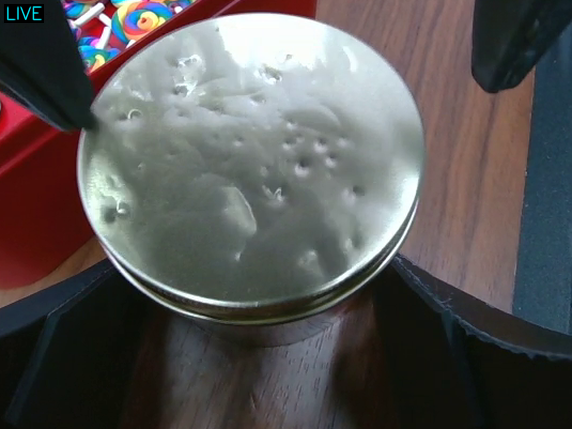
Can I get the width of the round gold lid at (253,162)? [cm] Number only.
7.7

